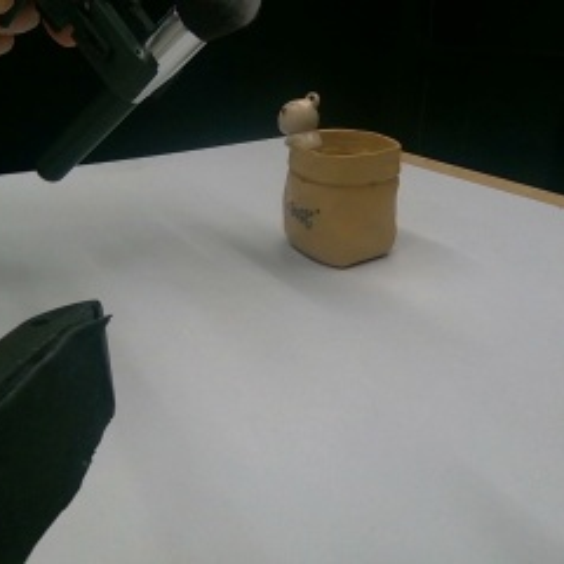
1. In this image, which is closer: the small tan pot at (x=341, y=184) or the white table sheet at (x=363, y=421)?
The white table sheet is nearer.
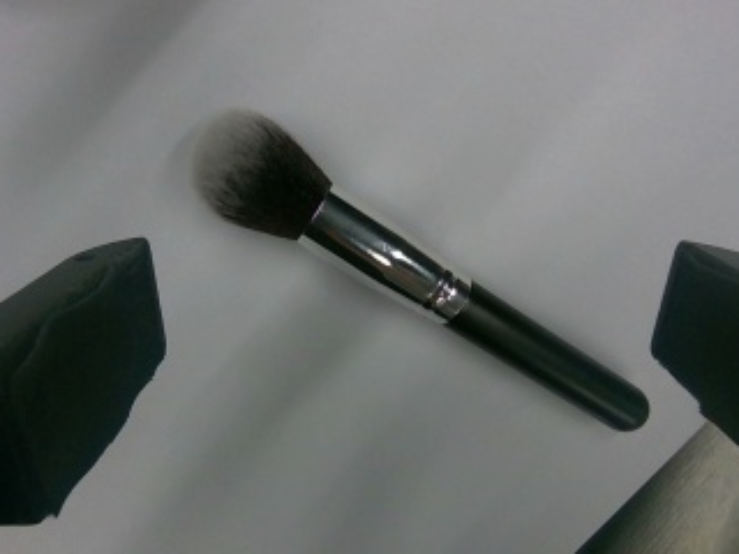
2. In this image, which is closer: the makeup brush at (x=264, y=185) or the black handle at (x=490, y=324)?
The makeup brush is nearer.
